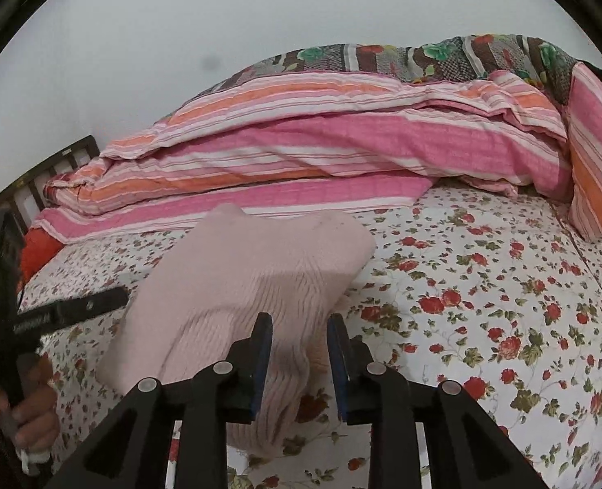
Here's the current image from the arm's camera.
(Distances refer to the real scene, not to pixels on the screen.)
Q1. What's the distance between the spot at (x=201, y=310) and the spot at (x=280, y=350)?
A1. 71 millimeters

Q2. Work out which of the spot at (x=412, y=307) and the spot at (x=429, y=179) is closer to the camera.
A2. the spot at (x=412, y=307)

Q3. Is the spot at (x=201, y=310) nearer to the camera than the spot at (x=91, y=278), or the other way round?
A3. the spot at (x=201, y=310)

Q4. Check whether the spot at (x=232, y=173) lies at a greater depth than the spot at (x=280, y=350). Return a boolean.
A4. true

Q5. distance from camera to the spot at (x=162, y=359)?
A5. 138 millimeters

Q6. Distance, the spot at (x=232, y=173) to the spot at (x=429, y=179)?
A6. 351 millimeters

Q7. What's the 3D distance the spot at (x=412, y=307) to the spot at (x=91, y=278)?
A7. 512 millimeters

